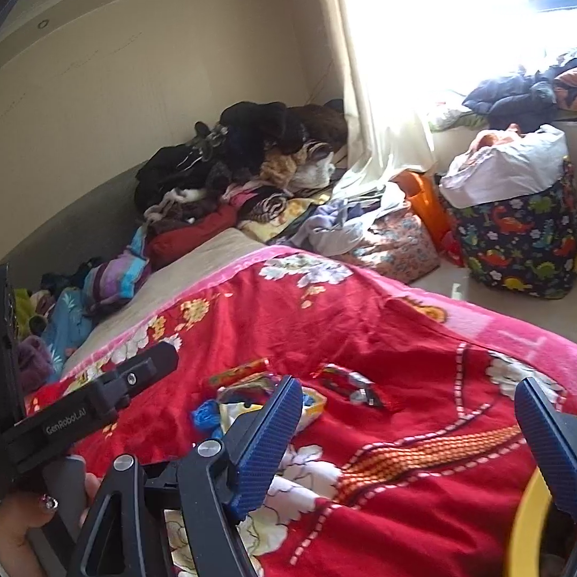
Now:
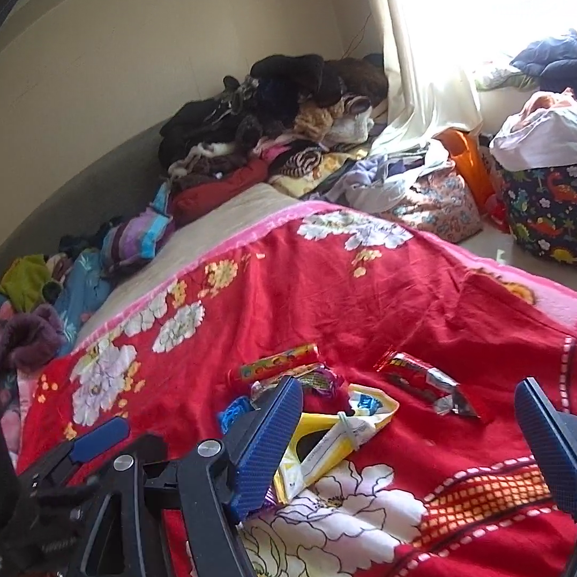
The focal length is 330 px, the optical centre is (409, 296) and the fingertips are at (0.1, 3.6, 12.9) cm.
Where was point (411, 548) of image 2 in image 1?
[328, 500]
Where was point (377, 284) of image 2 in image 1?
[319, 312]
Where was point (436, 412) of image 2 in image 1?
[354, 404]
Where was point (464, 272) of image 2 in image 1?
[386, 299]
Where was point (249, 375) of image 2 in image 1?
[216, 382]
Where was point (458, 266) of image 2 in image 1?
[384, 295]
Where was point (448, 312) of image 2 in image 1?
[370, 331]
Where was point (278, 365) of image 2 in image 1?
[238, 374]
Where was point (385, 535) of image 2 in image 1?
[308, 490]
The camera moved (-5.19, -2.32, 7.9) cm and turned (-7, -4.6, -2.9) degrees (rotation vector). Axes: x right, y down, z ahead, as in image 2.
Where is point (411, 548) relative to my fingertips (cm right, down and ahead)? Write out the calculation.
In image 1: (328, 500)
Lens distortion: too large to triangulate
Depth ≈ 15.2 cm
Right of the camera ≈ 0.2 cm
Down from the camera ≈ 14.8 cm
From the fingertips = (right, down, depth) - fingertips = (0.2, 14.8, 15.2) - (0.1, 3.6, 12.9) = (0.1, 11.2, 2.3) cm
Between the fingers? no
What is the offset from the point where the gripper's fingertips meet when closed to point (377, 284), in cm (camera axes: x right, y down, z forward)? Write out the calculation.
In image 1: (319, 312)
Lens distortion: too large to triangulate
Depth ≈ 36.9 cm
Right of the camera = (x - centre x) · depth / focal length = (377 - 409) · 36.9 / 330 = -3.6 cm
Down from the camera = (y - centre y) · depth / focal length = (284 - 296) · 36.9 / 330 = -1.3 cm
From the fingertips = (right, down, depth) - fingertips = (-3.6, -1.3, 36.9) - (0.1, 3.6, 12.9) = (-3.7, -4.9, 24.0) cm
Between the fingers? no
